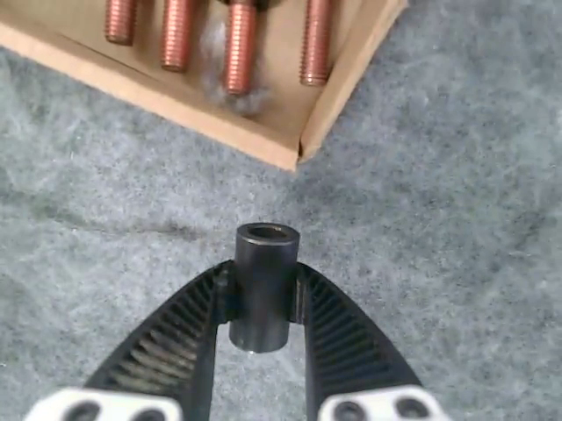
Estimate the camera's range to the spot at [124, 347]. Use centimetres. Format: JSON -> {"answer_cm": 9.0}
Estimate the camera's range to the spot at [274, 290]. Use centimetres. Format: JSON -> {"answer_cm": 11.9}
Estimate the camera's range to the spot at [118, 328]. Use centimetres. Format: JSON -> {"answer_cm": 16.1}
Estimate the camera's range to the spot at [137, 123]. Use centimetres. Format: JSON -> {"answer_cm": 15.1}
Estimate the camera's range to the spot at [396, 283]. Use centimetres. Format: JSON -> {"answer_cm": 15.7}
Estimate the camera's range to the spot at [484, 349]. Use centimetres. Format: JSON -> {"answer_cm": 16.0}
